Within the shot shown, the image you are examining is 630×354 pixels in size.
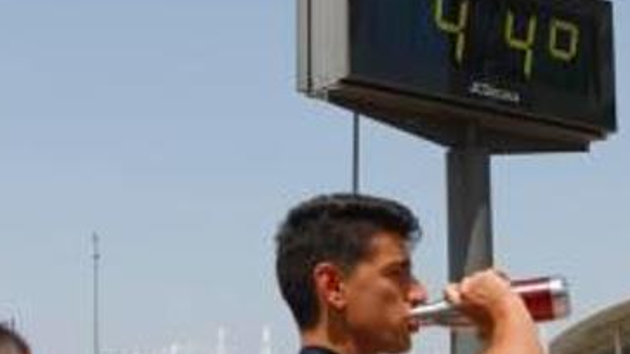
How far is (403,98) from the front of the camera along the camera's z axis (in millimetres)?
6318

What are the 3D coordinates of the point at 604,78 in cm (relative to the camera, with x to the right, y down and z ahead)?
(119, -40, 715)

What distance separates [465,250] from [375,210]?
3.55 metres

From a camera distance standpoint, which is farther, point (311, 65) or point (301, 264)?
point (311, 65)

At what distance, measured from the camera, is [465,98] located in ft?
21.3

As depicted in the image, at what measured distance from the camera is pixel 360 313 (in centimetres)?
313

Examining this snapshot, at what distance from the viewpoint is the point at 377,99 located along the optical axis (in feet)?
20.8

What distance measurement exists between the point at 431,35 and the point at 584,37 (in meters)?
0.91

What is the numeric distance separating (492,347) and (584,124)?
4.24m

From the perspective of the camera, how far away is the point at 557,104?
685 cm

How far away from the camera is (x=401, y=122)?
662cm

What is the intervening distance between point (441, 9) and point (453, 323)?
3534 millimetres

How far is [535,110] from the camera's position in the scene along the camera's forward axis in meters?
6.76

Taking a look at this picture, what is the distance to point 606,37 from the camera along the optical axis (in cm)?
716

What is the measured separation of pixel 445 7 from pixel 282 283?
11.3 ft

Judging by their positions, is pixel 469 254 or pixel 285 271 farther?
pixel 469 254

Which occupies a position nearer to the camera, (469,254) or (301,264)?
(301,264)

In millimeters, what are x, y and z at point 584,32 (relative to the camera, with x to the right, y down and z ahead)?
(1091, -588, 7087)

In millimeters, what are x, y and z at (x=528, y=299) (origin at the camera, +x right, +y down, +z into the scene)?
(399, 228, 3249)

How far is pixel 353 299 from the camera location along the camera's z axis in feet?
10.3

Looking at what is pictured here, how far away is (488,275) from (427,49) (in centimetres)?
351
